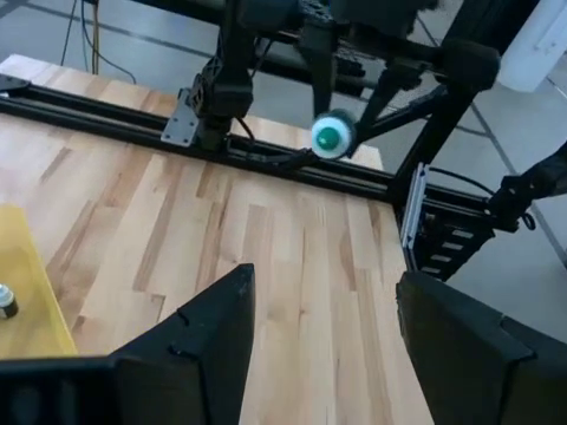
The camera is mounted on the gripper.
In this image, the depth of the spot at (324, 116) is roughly 10.0in.
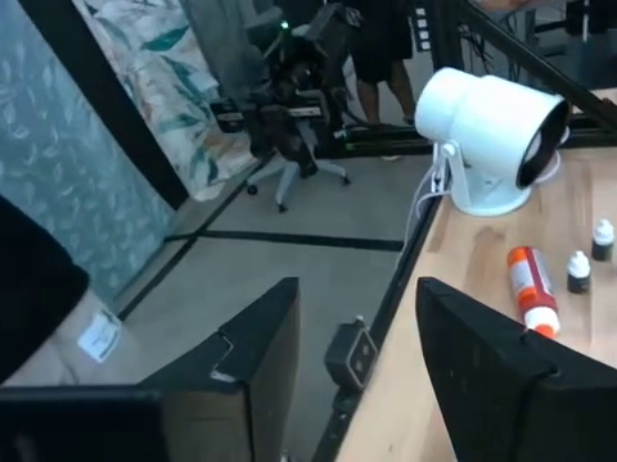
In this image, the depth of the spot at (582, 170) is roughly 21.4in.
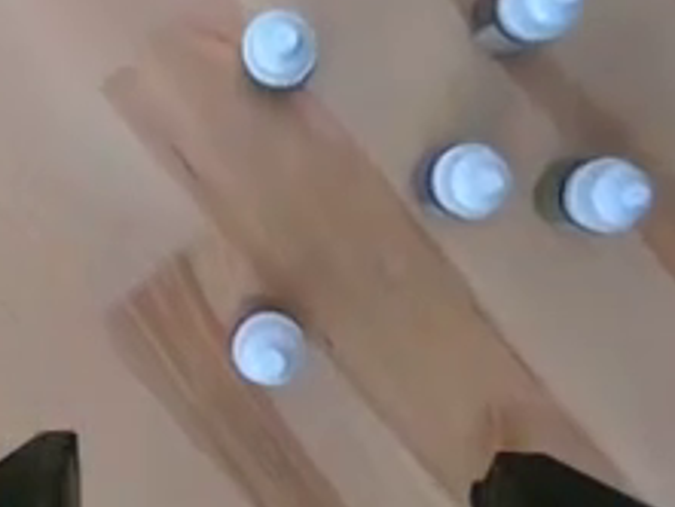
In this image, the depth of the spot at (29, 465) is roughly 3.6in.
